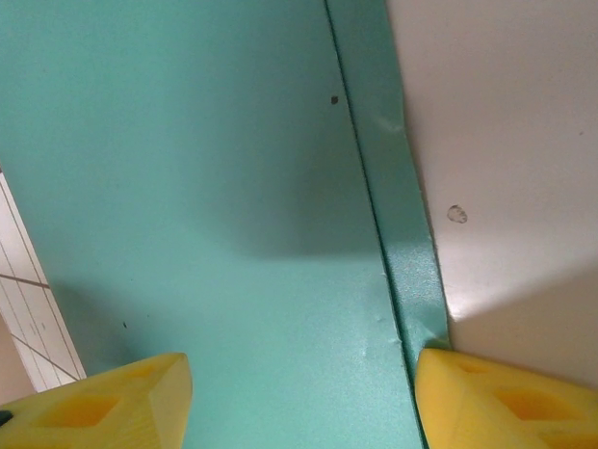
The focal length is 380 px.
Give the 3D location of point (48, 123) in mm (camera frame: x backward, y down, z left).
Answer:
(-188, -50, 126)

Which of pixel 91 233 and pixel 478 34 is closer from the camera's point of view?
pixel 478 34

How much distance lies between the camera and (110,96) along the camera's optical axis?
0.476ft

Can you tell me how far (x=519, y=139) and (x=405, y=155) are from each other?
0.02 metres

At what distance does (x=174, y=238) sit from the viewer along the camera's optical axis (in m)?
0.14

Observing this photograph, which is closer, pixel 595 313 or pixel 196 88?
pixel 595 313

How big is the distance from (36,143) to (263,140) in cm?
17.0

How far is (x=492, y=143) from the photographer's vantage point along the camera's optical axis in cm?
6.7

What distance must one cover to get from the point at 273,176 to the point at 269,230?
0.054ft

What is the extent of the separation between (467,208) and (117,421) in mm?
72

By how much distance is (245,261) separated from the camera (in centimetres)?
12.2

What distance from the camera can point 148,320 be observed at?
185 mm

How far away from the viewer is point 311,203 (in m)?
0.10

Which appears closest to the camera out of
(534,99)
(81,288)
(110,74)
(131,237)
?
(534,99)

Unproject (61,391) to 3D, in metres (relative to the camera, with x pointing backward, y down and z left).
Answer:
(-0.069, 0.031, 0.044)

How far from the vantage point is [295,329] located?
11.6cm

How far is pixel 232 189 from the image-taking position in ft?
0.38

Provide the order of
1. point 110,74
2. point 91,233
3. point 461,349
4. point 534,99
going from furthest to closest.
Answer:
point 91,233 → point 110,74 → point 461,349 → point 534,99

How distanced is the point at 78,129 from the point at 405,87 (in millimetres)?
155

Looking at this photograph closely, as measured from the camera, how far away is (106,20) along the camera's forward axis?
0.13 metres

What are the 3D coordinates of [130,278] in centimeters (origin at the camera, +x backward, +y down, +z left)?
(-18.3, 2.7, 8.2)

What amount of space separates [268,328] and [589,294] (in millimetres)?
87

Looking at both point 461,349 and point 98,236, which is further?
point 98,236
